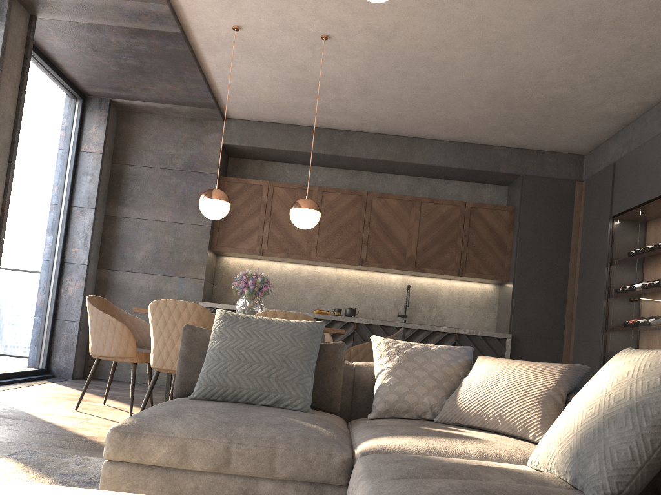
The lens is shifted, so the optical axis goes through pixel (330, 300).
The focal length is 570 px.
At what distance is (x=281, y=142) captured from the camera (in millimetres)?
6408

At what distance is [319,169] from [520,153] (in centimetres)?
232

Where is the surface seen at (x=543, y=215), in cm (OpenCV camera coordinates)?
(237, -94, 634)

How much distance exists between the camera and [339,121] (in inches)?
244

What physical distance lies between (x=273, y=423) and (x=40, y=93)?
471cm

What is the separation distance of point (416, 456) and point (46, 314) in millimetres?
5174

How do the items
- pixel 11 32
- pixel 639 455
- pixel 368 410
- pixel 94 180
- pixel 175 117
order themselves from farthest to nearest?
pixel 175 117 > pixel 94 180 > pixel 11 32 > pixel 368 410 > pixel 639 455

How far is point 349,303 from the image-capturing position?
6773mm

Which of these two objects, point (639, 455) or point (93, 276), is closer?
point (639, 455)

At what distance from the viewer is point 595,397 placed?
154cm

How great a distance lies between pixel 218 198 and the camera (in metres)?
4.28

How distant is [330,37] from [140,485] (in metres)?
3.78

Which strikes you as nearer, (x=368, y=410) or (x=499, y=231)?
(x=368, y=410)

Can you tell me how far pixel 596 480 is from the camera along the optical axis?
4.33 feet

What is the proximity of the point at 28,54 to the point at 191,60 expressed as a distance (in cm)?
128

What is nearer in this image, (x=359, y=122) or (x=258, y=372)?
(x=258, y=372)

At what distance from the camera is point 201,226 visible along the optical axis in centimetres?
634

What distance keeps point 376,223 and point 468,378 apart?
4162 millimetres

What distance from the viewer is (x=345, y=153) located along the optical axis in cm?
640

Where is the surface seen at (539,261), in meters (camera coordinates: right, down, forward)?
(2.31, -0.42, 6.30)

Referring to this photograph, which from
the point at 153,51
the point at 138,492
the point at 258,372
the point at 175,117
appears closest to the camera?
the point at 138,492

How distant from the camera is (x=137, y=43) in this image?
4813 mm

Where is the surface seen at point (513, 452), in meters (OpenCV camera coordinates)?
(0.64, 0.54, 2.01)
